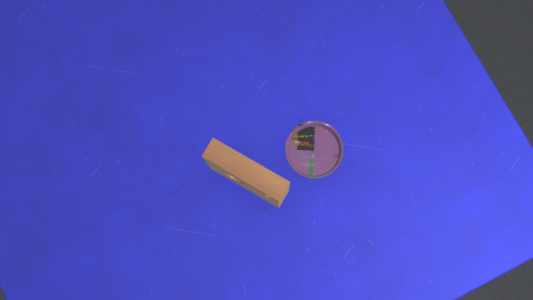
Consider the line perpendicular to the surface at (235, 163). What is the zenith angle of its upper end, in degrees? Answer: 0
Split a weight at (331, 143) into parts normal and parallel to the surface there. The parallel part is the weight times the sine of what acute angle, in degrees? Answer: 1
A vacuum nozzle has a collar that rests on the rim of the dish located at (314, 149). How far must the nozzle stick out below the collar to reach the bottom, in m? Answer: 0.011
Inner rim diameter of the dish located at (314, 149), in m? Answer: 0.068
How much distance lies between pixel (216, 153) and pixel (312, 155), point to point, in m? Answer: 0.143
